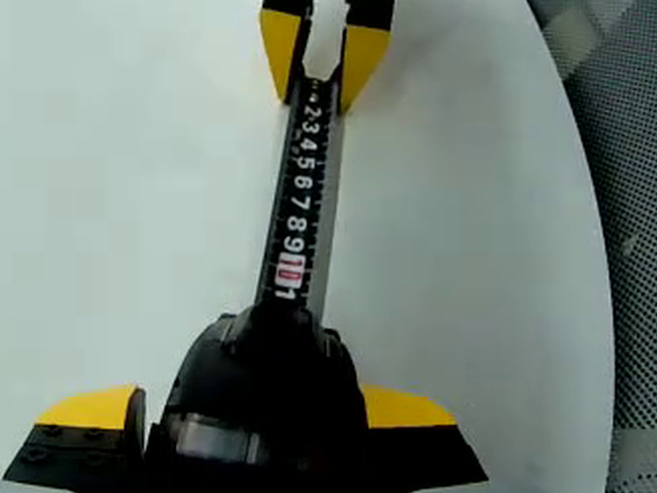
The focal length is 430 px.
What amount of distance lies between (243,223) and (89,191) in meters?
0.081

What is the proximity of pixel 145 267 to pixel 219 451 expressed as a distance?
0.125m

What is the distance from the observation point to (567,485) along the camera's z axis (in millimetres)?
164

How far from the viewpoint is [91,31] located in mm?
231

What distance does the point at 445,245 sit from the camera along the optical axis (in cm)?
20.1

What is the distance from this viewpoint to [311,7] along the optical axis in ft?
0.615

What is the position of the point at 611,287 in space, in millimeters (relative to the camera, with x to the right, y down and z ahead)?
(185, 32, 230)

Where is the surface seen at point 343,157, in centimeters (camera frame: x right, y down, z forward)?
(0.8, -4.5, 21.2)

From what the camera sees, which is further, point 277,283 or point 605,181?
point 605,181

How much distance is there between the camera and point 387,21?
0.179m

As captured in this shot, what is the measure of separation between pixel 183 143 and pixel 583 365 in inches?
9.43

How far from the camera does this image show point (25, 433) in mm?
136

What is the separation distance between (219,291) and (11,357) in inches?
4.08

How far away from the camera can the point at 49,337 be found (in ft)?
0.508

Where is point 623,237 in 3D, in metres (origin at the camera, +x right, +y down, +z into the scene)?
(0.197, 0.001, 0.231)

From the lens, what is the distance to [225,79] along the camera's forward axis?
222mm

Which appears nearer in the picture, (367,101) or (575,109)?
(367,101)

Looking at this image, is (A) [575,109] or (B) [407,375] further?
(A) [575,109]

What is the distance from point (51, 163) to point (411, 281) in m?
0.194

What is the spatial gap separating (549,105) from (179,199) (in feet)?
0.788

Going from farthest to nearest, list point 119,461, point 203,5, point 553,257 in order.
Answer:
point 203,5 → point 553,257 → point 119,461

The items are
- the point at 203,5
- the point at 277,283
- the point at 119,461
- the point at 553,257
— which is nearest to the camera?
the point at 119,461

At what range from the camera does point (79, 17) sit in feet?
0.775
